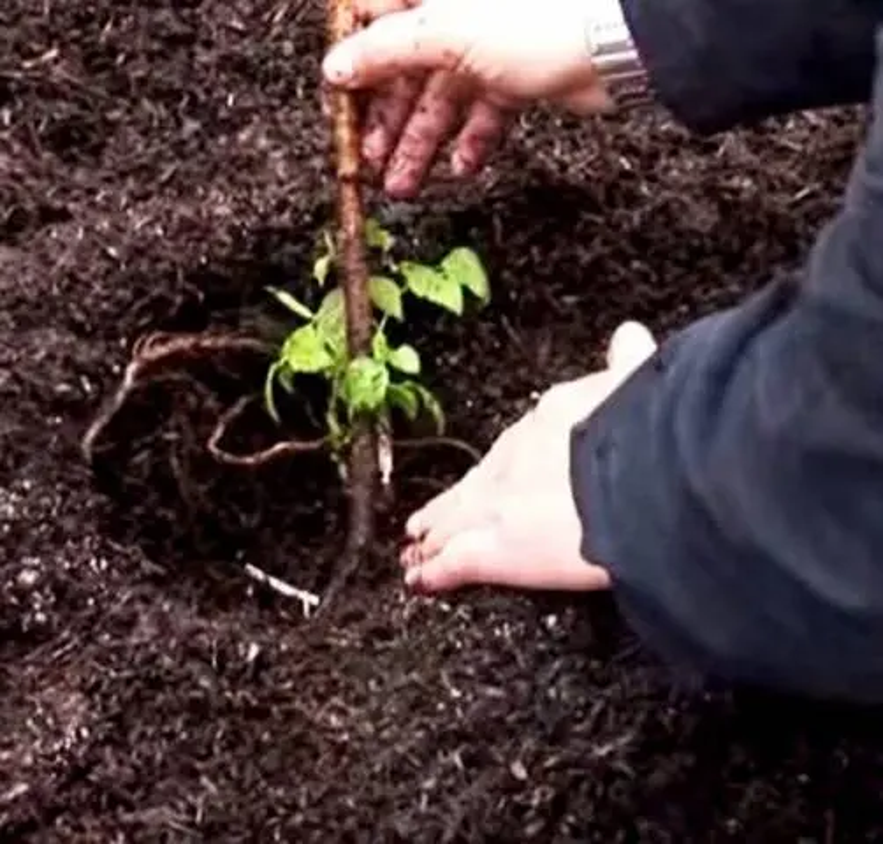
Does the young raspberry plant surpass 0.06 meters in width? Yes
